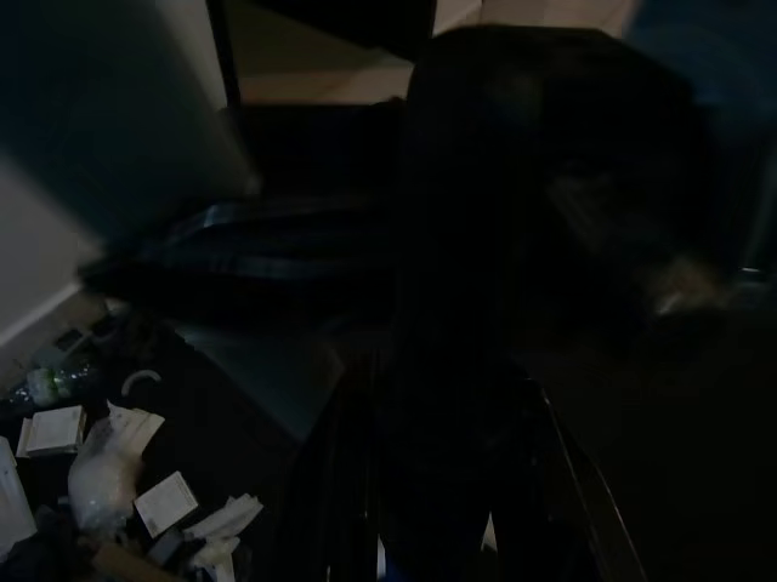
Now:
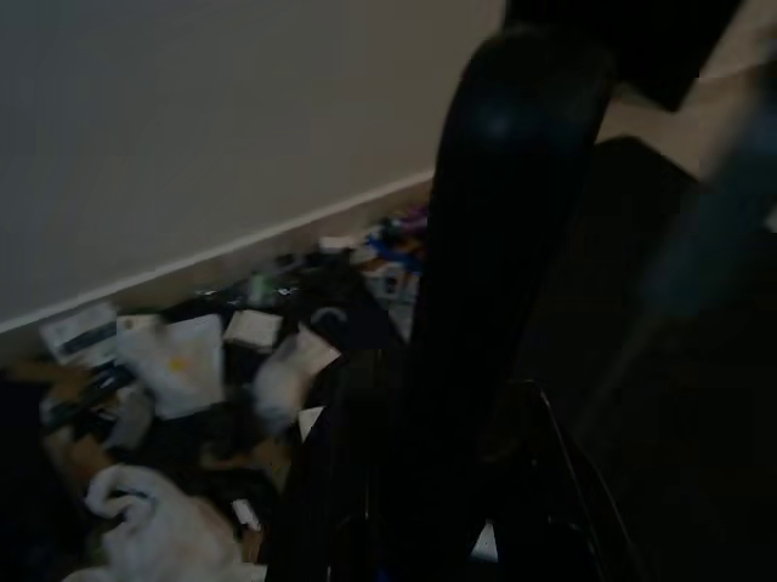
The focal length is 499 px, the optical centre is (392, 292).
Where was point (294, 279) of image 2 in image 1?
[83, 357]
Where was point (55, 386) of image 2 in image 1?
out of view
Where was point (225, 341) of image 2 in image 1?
[18, 459]
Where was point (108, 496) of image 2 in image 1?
out of view
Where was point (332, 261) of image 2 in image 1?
[122, 321]
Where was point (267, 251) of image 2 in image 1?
[40, 338]
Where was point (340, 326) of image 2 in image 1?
[156, 388]
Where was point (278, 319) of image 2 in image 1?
[77, 409]
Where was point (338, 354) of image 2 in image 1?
[161, 421]
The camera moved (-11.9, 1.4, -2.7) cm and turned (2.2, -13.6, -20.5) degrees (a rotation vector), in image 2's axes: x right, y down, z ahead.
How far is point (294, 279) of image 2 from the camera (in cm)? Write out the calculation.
Match in image 1: (83, 357)
Lens distortion: small
Without the rotation = (83, 357) rotated by (-2.2, 13.6, 20.5) degrees = (220, 287)
Disparity in x = 220 - 294 = -74 px
Pixels from centre = 220 - 392 = -172 px
Depth = (focal length * move right - pixels from centre * move ahead) / disparity = (499 * (-11.9) - (-172) * (-2.7)) / (-74) = (-5938.1 - 464.4) / (-74) = -6402.5 / (-74) = 86.5 cm
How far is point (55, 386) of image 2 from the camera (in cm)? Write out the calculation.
Match in image 1: out of view, so can't triangulate
Estimated depth: about 74.4 cm
